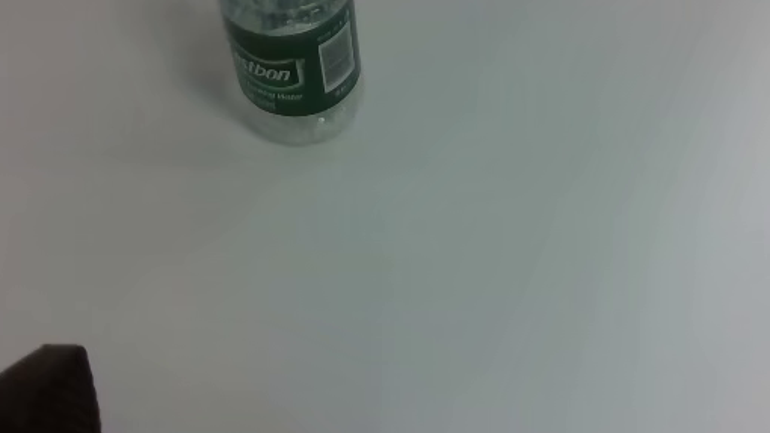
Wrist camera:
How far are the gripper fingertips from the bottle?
28.9 centimeters

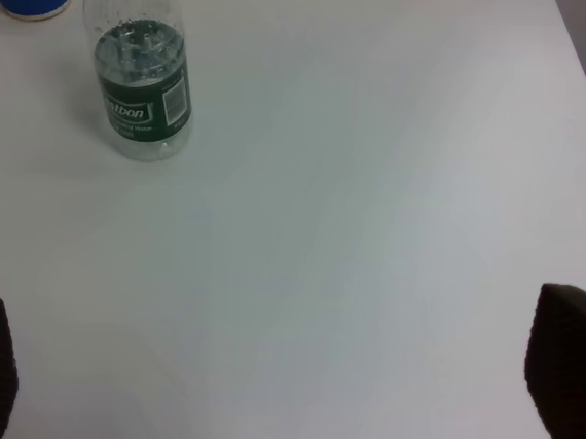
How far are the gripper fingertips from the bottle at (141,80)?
29.0 centimeters

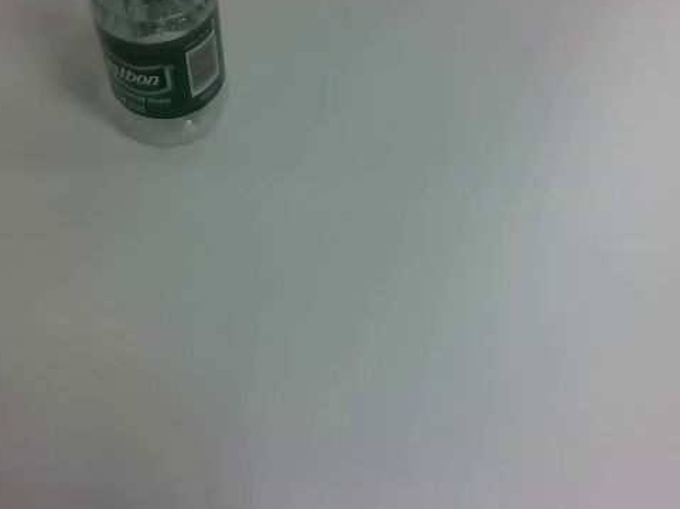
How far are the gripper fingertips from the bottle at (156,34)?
29.0 centimeters

